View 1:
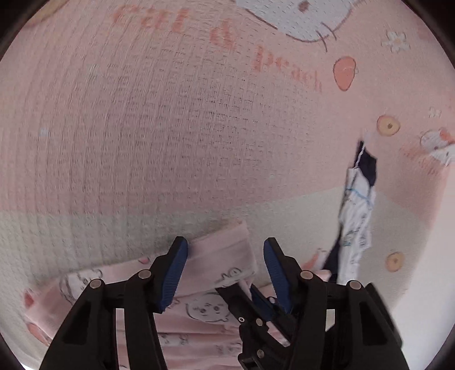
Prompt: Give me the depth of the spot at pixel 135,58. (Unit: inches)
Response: 3.0 inches

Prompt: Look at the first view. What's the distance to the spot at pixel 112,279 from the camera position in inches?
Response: 4.0 inches

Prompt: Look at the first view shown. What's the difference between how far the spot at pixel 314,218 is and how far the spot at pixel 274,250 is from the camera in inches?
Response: 4.1 inches

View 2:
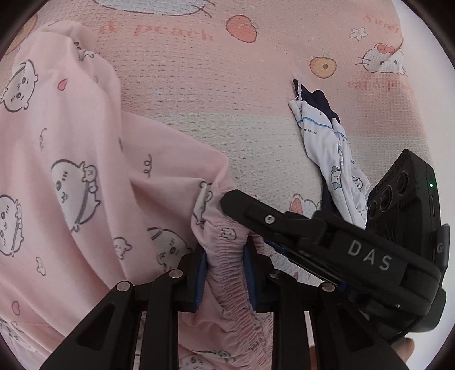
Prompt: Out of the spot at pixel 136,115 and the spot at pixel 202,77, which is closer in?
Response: The spot at pixel 136,115

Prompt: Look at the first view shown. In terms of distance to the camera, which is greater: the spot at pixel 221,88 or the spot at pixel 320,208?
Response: The spot at pixel 320,208

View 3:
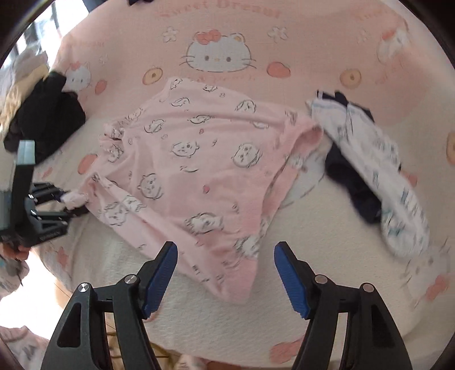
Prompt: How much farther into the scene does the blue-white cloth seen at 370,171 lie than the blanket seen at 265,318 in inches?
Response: 1.1 inches

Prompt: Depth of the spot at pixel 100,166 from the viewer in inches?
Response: 9.4 inches

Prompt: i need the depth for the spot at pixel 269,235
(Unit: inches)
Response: 7.2 inches

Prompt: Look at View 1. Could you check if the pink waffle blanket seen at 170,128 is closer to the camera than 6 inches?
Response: Yep

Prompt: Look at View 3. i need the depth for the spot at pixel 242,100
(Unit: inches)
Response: 11.1 inches

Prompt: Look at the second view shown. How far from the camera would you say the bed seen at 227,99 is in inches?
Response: 6.6 inches

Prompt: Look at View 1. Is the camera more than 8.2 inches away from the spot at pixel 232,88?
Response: Nope

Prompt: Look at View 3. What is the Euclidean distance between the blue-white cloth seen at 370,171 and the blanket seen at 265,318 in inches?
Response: 8.6 inches

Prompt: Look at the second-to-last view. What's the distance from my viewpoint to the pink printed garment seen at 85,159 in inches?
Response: 3.3 inches

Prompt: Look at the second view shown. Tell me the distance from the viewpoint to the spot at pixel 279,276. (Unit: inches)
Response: 3.0 inches

